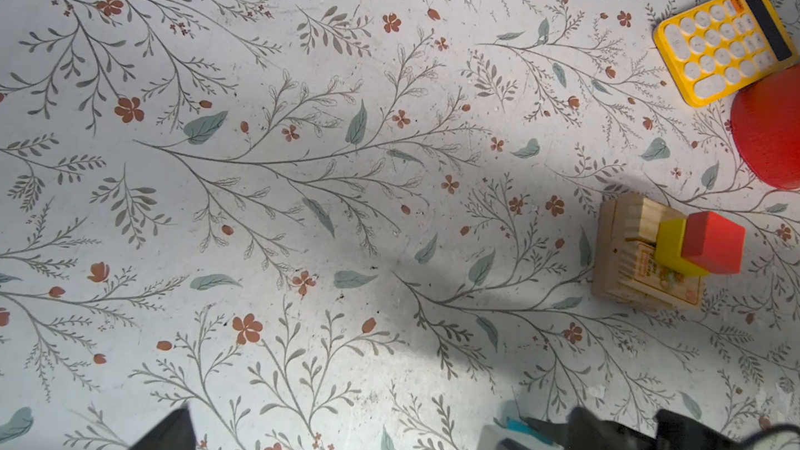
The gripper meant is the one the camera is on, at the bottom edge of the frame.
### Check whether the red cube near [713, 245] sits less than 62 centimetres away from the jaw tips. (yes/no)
Yes.

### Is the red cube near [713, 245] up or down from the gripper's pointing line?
Down.

